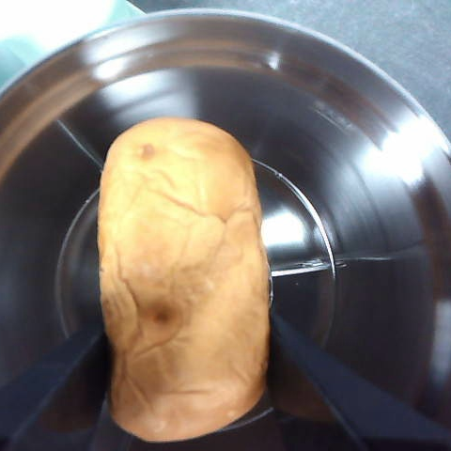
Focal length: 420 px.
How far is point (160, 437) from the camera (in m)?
0.105
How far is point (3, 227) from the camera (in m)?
0.134
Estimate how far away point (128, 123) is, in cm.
13.9
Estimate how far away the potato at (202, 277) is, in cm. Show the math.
True size ≈ 4.5 cm
Edges: (100, 282), (269, 275)
Size in pixels = √((269 - 100)² + (282 - 275)²) = 169 px
Distance = focal length · true size / size in pixels = 420 · 4.5 / 169 = 11.2 cm
